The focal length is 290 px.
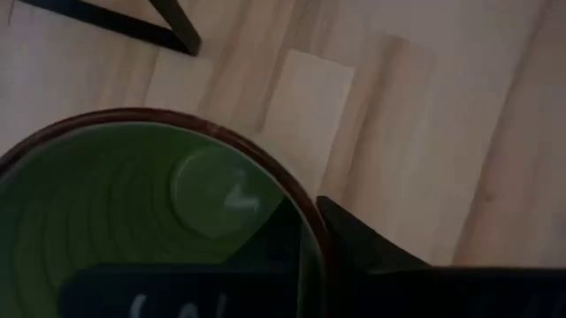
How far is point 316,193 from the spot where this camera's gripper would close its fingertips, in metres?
0.064

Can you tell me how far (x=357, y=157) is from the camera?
0.173 m

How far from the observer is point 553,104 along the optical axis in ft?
0.572

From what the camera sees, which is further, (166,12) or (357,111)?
(357,111)

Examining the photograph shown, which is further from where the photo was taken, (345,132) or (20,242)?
(345,132)

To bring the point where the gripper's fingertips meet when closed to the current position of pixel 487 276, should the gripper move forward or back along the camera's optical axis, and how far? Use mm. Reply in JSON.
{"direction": "back", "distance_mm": 75}

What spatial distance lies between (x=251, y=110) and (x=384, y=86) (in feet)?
0.265

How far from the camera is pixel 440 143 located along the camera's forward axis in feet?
0.569

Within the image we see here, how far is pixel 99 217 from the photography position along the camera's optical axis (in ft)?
0.399

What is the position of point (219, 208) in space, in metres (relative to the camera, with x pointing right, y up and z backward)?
(-0.037, -0.026, -0.164)

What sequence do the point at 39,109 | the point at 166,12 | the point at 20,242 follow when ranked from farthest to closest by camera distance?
the point at 39,109
the point at 166,12
the point at 20,242

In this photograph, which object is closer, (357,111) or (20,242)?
(20,242)

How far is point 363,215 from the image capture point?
17.4cm

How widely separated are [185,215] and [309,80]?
10.6cm

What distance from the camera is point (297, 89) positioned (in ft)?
0.558

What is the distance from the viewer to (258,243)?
0.069 m

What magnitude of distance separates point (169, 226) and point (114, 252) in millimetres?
32

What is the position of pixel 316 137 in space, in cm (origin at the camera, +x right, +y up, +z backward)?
(1.9, 1.5, -17.2)

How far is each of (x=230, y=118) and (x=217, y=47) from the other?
0.140 ft

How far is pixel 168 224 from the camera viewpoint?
0.154 metres

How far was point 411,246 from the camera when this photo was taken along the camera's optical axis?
0.176 m

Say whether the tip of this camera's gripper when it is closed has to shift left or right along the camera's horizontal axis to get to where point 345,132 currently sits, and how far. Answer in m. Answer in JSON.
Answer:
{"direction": "right", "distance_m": 0.026}

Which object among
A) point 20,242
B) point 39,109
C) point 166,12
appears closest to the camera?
point 20,242

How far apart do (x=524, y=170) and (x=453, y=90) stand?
0.223ft

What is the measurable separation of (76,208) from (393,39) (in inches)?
7.22

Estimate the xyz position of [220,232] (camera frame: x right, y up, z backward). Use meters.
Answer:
(-0.037, -0.041, -0.165)

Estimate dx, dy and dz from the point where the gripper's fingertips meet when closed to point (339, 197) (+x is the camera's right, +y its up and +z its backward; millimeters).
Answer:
(23, -2, -64)
